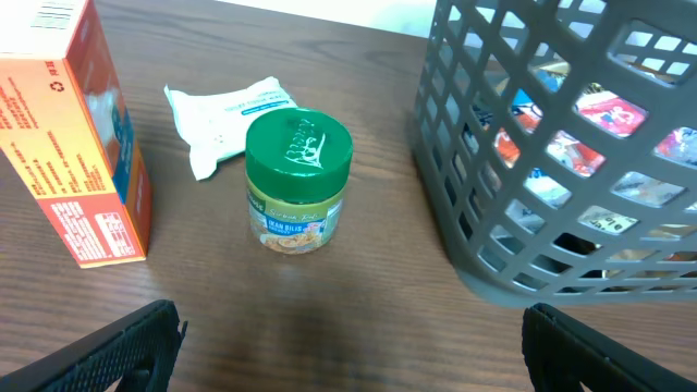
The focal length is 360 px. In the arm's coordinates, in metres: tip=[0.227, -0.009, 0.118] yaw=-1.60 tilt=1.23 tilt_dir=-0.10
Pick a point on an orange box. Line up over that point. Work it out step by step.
Orange box: pixel (69, 145)
Spot straight below the gripper: below the picture
Error right in the picture ≈ -0.126 m
Error up in the picture ≈ 0.087 m
Picture right, in the arm's axes = (cos(yaw), sin(yaw)) = (cos(-1.60), sin(-1.60)) = (-0.029, -1.000)
Picture up, in the arm's axes = (-sin(yaw), cos(yaw)) = (1.000, -0.029)
Move = error right × picture right + error up × picture up = -0.126 × (-0.029, -1.000) + 0.087 × (1.000, -0.029) = (0.091, 0.123) m
Goal = tip + move = (0.227, -0.009) + (0.091, 0.123) = (0.318, 0.114) m
Length of the move = √(0.091² + 0.123²) = 0.153 m
Lined up before moving (within 0.02 m)? 0.153 ≥ 0.02, so no
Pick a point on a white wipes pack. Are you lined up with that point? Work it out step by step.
White wipes pack: pixel (214, 118)
Spot straight below the gripper: below the picture
Error right in the picture ≈ -0.097 m
Error up in the picture ≈ 0.204 m
Picture right, in the arm's axes = (cos(yaw), sin(yaw)) = (cos(-1.60), sin(-1.60)) = (-0.029, -1.000)
Picture up, in the arm's axes = (-sin(yaw), cos(yaw)) = (1.000, -0.029)
Move = error right × picture right + error up × picture up = -0.097 × (-0.029, -1.000) + 0.204 × (1.000, -0.029) = (0.207, 0.091) m
Goal = tip + move = (0.227, -0.009) + (0.207, 0.091) = (0.434, 0.082) m
Length of the move = √(0.207² + 0.091²) = 0.226 m
Lined up (within 0.02 m)? 0.226 ≥ 0.02, so no
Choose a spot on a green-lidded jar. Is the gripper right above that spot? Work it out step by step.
Green-lidded jar: pixel (298, 141)
Spot straight below the gripper: below the picture
Error right in the picture ≈ -0.023 m
Error up in the picture ≈ 0.131 m
Picture right, in the arm's axes = (cos(yaw), sin(yaw)) = (cos(-1.60), sin(-1.60)) = (-0.029, -1.000)
Picture up, in the arm's axes = (-sin(yaw), cos(yaw)) = (1.000, -0.029)
Move = error right × picture right + error up × picture up = -0.023 × (-0.029, -1.000) + 0.131 × (1.000, -0.029) = (0.132, 0.019) m
Goal = tip + move = (0.227, -0.009) + (0.132, 0.019) = (0.359, 0.010) m
Length of the move = √(0.132² + 0.019²) = 0.133 m
Lined up (within 0.02 m)? 0.133 ≥ 0.02, so no
